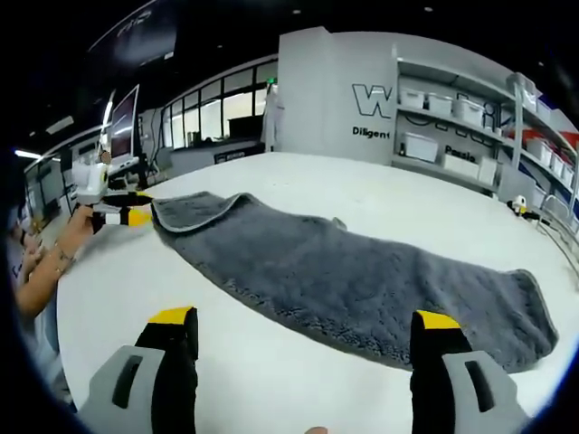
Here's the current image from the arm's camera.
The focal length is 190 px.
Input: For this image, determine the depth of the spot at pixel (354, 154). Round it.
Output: 242 centimetres
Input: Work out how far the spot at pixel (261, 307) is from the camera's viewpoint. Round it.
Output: 16 centimetres
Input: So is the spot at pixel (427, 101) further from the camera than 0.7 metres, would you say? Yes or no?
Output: Yes
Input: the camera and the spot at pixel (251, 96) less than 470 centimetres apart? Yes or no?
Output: Yes
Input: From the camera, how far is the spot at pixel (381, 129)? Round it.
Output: 212 centimetres
